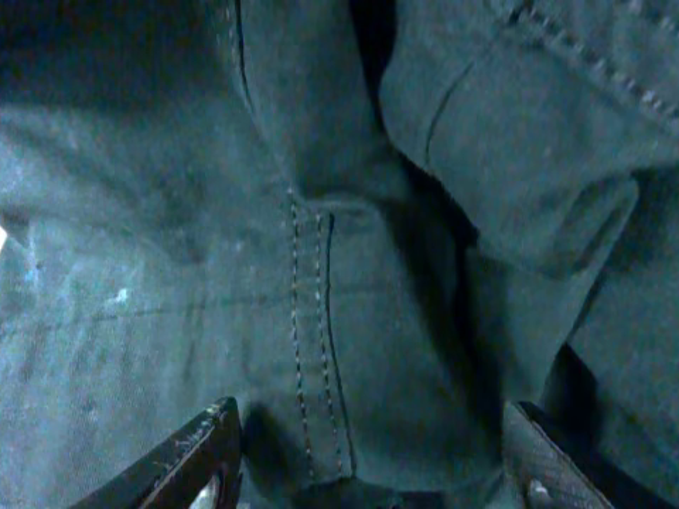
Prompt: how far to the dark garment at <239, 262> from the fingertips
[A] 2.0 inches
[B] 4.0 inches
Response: [A] 2.0 inches

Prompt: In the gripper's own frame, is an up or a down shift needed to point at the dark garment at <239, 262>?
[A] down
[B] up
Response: [B] up

